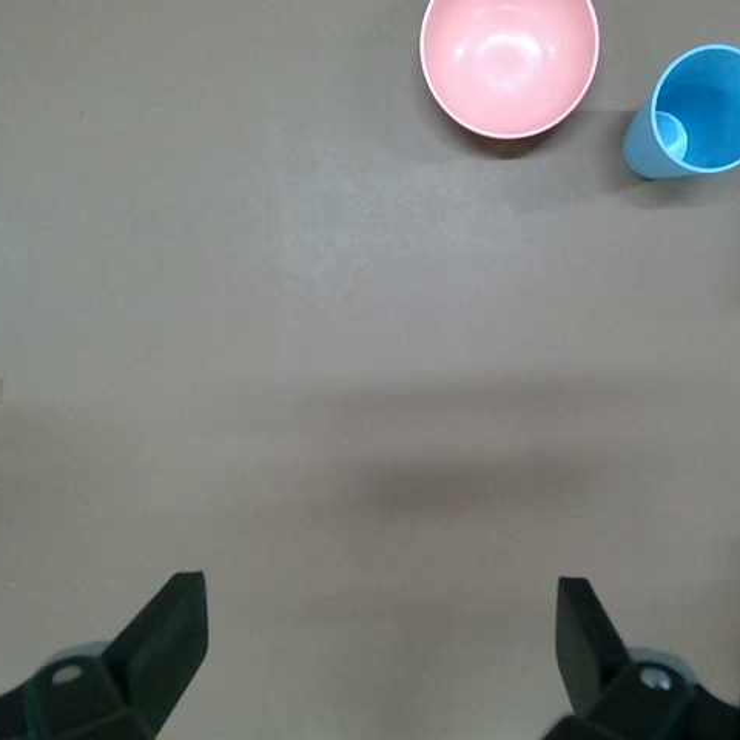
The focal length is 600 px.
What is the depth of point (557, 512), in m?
0.56
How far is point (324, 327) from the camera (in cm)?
53.2
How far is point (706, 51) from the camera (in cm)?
39.6
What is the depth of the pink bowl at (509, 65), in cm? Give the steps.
Actual size ≈ 13.2 cm
Edge pixels: (423, 70), (595, 70)
Size in the image = 595 − 423 = 172 px
Depth = focal length × actual size ÷ size in the image = 600 × 13.2 ÷ 172 = 46.0 cm
